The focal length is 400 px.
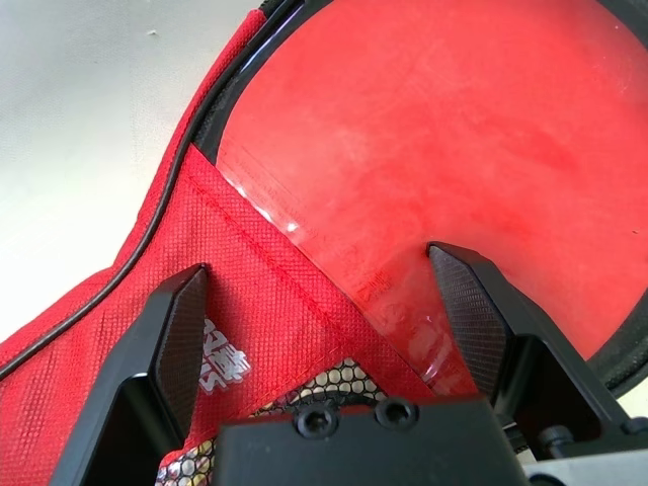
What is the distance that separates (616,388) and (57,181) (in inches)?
7.91

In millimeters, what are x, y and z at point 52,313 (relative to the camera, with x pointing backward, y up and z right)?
(-132, -24, -89)

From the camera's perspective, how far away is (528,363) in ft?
0.27

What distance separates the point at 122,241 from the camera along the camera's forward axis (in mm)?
139

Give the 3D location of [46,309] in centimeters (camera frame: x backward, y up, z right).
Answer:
(-13.6, -2.3, -9.4)

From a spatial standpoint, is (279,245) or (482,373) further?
(279,245)

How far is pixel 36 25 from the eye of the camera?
0.488ft

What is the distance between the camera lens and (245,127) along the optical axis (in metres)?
0.14

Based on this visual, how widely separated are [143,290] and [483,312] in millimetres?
104

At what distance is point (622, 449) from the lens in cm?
6.1

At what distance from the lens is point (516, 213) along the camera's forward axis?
0.14m

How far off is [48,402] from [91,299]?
0.04m

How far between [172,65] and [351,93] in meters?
0.07

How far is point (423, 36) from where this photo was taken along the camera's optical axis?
0.478 ft

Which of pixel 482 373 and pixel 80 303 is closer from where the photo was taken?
pixel 482 373

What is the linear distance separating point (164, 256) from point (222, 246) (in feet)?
0.06

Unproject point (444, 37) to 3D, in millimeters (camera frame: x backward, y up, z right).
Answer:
(-145, 75, 47)

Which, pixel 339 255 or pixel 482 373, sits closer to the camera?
pixel 482 373

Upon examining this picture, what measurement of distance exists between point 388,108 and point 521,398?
0.339ft

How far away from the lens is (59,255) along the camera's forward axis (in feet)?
0.46

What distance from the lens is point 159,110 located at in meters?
0.15
